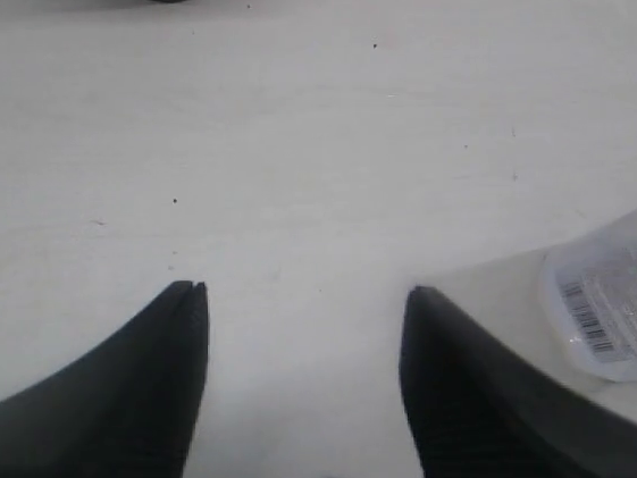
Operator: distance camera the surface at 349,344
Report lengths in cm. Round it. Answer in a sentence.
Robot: It's roughly 23 cm from the lens.
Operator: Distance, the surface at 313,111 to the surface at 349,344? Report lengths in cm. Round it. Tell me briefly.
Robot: Straight line: 11 cm.
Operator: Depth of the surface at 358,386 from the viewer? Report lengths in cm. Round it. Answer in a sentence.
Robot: Its depth is about 22 cm.
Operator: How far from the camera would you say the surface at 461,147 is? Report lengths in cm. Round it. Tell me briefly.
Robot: 27 cm from the camera.
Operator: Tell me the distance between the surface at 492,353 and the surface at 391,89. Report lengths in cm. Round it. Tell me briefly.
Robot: Just about 20 cm.
